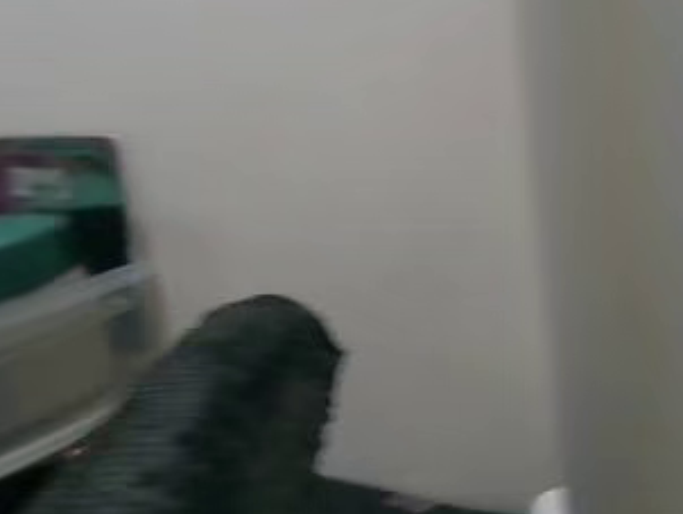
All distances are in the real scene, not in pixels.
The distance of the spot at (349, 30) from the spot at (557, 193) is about 30.3 inches.
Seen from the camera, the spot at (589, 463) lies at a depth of 3.0 inches.
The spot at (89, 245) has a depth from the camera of 40.6 inches.
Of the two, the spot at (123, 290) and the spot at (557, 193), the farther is the spot at (123, 290).
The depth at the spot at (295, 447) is 3.2 inches.
